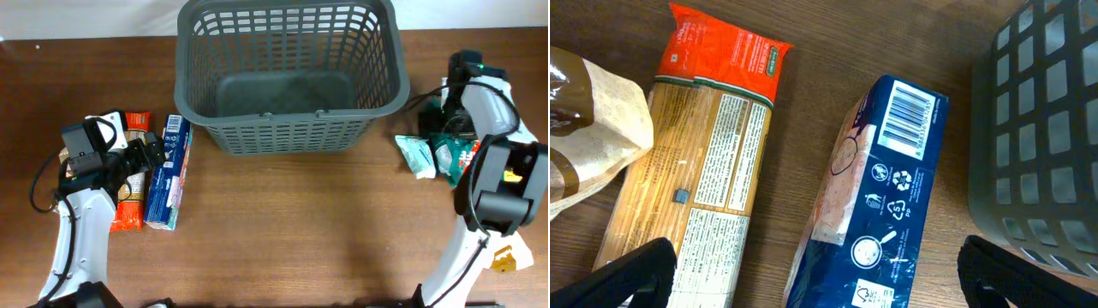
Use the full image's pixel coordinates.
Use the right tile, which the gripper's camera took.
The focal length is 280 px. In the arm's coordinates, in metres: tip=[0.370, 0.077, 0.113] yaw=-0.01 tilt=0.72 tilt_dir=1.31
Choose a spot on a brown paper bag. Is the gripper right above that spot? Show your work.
Brown paper bag: at (588, 128)
Where the gripper would land: (788, 235)
Gap right in the picture ≈ -0.131 m
Gap up in the picture ≈ 0.066 m
Picture right, in the arm's axes = (cos(yaw), sin(yaw)) = (cos(-0.01), sin(-0.01)) = (1.000, -0.010)
Picture up, in the arm's axes = (-sin(yaw), cos(yaw)) = (0.010, 1.000)
Move = gap right * picture right + gap up * picture up = -0.131 * (1.000, -0.010) + 0.066 * (0.010, 1.000) = (-0.130, 0.067) m
Goal = tip + move = (0.370, 0.077) + (-0.130, 0.067) = (0.240, 0.144) m
Length of the move = sqrt((-0.130)^2 + 0.067^2) = 0.146 m
Lined up (within 0.02 m)? 0.146 >= 0.02, so no
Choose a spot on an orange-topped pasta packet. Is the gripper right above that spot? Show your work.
Orange-topped pasta packet: at (707, 146)
Where the gripper would land: (788, 235)
Gap right in the picture ≈ -0.058 m
Gap up in the picture ≈ 0.057 m
Picture right, in the arm's axes = (cos(yaw), sin(yaw)) = (cos(-0.01), sin(-0.01)) = (1.000, -0.010)
Picture up, in the arm's axes = (-sin(yaw), cos(yaw)) = (0.010, 1.000)
Move = gap right * picture right + gap up * picture up = -0.058 * (1.000, -0.010) + 0.057 * (0.010, 1.000) = (-0.057, 0.058) m
Goal = tip + move = (0.370, 0.077) + (-0.057, 0.058) = (0.313, 0.135) m
Length of the move = sqrt((-0.057)^2 + 0.058^2) = 0.081 m
Lined up (within 0.02 m)? 0.081 >= 0.02, so no
